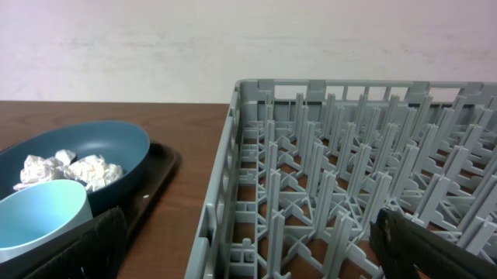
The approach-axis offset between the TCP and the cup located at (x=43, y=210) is 113 mm.
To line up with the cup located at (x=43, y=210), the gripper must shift left.
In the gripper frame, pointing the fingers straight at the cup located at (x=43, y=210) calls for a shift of 192 mm to the left and 89 mm down.
